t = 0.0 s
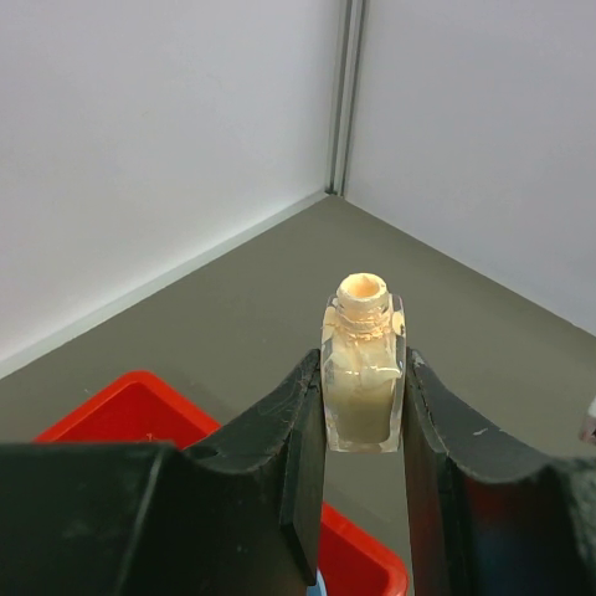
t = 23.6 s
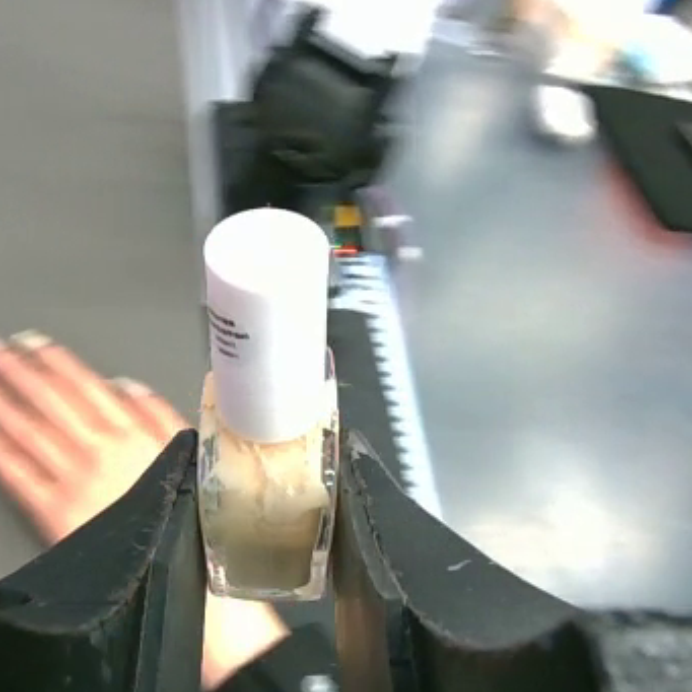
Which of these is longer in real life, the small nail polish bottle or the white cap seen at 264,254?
The small nail polish bottle.
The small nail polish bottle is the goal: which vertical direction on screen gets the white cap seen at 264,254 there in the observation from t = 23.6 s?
Down.
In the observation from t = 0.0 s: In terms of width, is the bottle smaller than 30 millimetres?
Yes.
